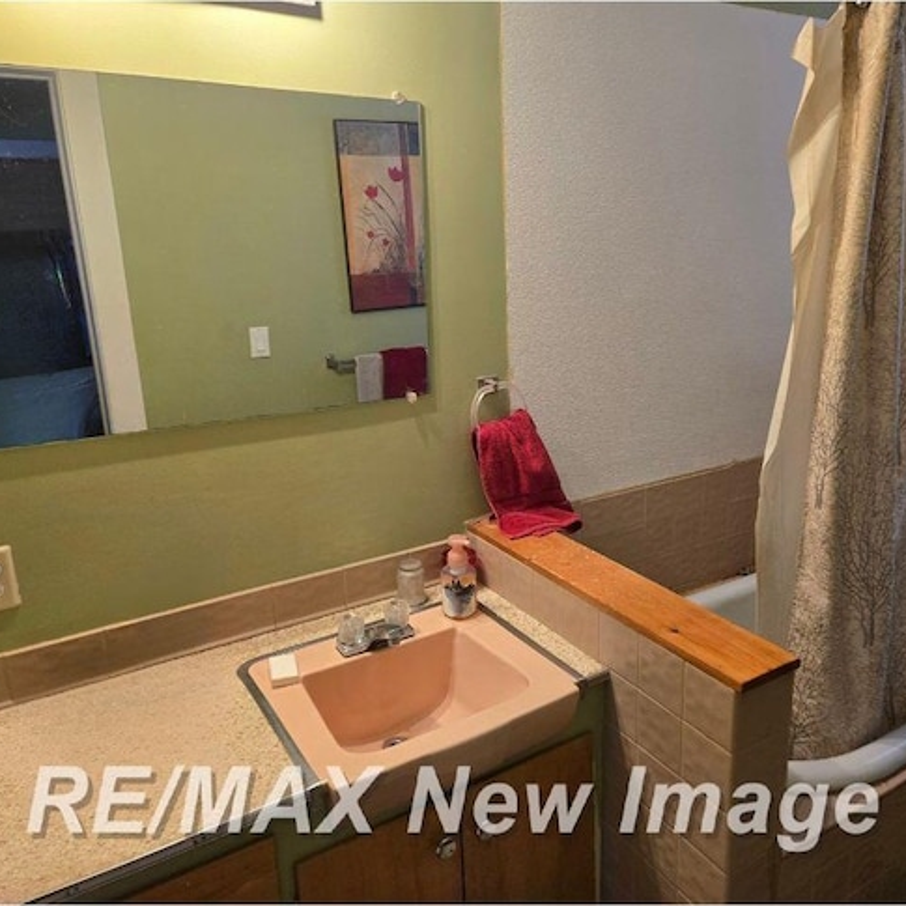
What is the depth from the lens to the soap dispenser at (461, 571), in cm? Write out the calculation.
Edges: (459, 534), (459, 620)
Real size parallel to the image plane ≈ 16.9 cm
Apparent size = 620 − 534 = 86 px
Focal length ≈ 740 px
Distance = focal length × real size / apparent size = 740 × 16.9 / 86 = 145.4 cm
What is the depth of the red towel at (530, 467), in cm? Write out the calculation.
Edges: (491, 419), (545, 534)
Real size parallel to the image plane ≈ 27.4 cm
Apparent size = √((545 − 491)² + (534 − 419)²) = 127 px
Distance = focal length × real size / apparent size = 740 × 27.4 / 127 = 159.7 cm
